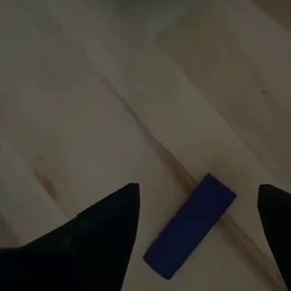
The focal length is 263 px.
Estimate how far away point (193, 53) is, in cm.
19.2
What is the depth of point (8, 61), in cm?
21.2
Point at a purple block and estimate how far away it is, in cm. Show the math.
Position in the image: (190, 226)
Endpoints: (154, 271), (222, 184)
Size in pixels = sqrt((222 - 154)^2 + (271 - 184)^2) = 110 px
True size: about 8.0 cm
Distance from the camera = focal length * true size / size in pixels = 263 * 8.0 / 110 = 19.1 cm
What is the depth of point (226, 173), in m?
0.188
